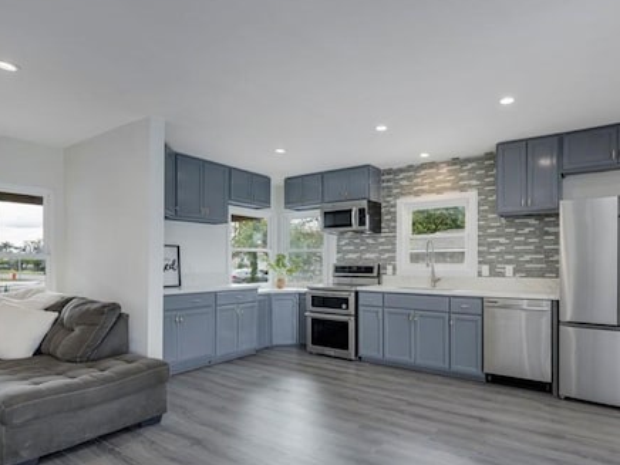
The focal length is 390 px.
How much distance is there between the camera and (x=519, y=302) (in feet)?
11.2

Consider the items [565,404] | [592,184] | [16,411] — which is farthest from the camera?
[592,184]

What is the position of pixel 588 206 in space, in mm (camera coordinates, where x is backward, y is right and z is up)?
(-3105, 2417, 224)

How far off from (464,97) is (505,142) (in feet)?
4.21

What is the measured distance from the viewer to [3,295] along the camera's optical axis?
3908 millimetres

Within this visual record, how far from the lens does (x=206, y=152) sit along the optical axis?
15.4 ft

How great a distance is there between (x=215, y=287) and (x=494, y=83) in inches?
140

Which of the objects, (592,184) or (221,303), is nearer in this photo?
(592,184)

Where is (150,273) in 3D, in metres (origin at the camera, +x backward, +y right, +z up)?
(-3.52, -1.35, -0.37)

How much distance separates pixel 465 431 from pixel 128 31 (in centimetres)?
327

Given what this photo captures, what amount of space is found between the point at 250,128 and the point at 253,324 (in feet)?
8.13

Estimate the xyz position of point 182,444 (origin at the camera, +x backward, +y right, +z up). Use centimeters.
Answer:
(-259, -83, -141)

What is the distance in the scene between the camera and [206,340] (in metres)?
4.46

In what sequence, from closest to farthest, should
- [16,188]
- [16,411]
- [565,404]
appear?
1. [16,411]
2. [565,404]
3. [16,188]

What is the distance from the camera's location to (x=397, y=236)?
504 centimetres

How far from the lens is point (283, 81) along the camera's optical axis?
2.84 m

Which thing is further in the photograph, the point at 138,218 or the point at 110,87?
the point at 138,218

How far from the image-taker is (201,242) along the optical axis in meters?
5.37

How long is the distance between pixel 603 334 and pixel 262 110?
3.44 metres

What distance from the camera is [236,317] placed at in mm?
4807

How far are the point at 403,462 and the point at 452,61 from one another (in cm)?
249

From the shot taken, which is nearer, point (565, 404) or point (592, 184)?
point (565, 404)

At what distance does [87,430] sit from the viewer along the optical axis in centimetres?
260
